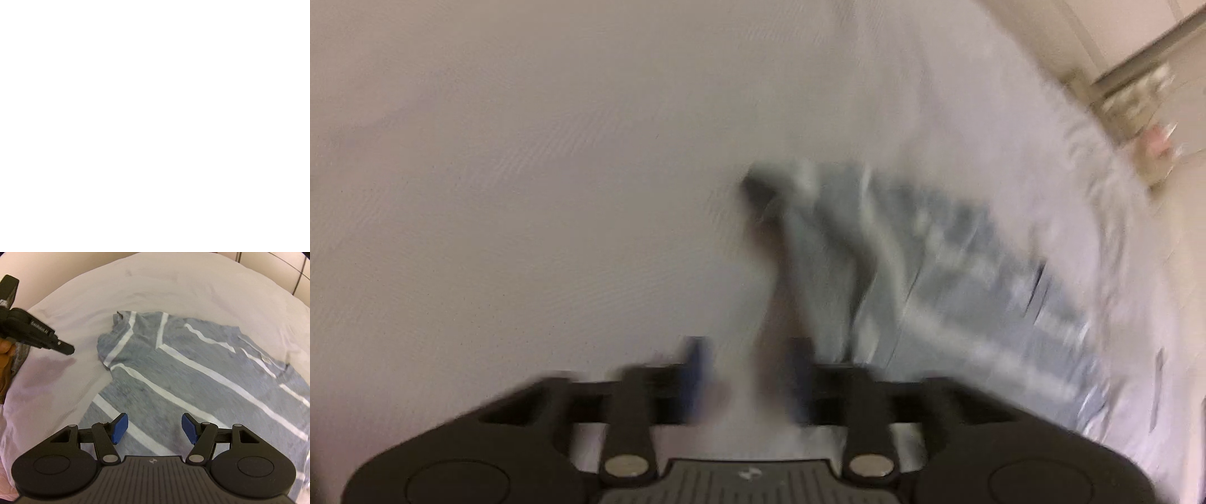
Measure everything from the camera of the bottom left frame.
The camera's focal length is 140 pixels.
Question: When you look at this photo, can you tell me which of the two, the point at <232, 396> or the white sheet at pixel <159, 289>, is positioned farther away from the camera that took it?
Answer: white sheet at pixel <159, 289>

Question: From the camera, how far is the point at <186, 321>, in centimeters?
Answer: 30.3

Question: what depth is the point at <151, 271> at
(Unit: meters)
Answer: 0.409

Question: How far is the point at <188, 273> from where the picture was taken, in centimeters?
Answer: 40.0

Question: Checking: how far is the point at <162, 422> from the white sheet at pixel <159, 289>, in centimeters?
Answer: 36.8

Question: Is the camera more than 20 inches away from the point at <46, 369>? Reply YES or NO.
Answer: NO

